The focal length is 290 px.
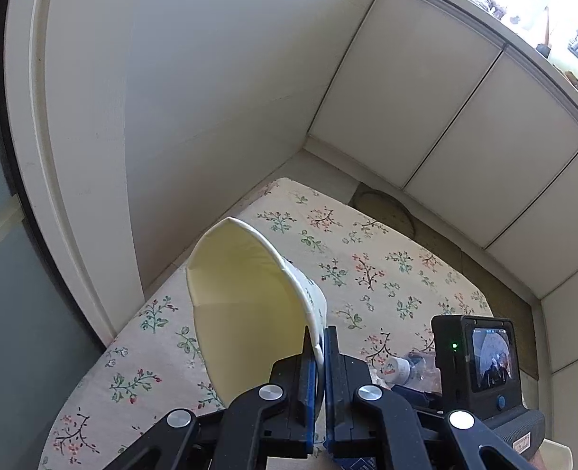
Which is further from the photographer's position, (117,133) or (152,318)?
(152,318)

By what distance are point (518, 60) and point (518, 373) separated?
33.99 inches

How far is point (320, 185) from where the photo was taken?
3.213ft

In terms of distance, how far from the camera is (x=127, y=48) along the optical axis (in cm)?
12.0

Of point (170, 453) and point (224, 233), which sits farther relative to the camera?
point (224, 233)

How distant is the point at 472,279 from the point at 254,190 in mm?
826

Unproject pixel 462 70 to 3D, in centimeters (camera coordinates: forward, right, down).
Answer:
(64.3, 47.8, -49.9)

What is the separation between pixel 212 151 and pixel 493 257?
3.384 ft

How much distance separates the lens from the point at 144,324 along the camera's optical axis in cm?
26.4

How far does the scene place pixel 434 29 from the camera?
61.1cm

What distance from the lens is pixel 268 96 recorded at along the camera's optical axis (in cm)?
58.1

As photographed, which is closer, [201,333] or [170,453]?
[170,453]

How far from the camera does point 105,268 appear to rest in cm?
21.3

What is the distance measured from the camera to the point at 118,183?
18.5cm

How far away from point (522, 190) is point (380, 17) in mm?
713

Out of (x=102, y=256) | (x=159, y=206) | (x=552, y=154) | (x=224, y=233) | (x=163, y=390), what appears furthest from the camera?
(x=552, y=154)

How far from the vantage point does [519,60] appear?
526 millimetres

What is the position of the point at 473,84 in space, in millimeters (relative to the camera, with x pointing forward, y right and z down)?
(650, 517, -460)

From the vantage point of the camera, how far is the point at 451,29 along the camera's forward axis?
1.923ft

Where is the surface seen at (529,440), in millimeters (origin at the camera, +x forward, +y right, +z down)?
(103, 152, 130)

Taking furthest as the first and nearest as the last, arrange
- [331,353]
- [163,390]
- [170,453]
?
[163,390] > [331,353] > [170,453]

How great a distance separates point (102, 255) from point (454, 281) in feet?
1.68

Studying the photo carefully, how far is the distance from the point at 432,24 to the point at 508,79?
27.0 centimetres
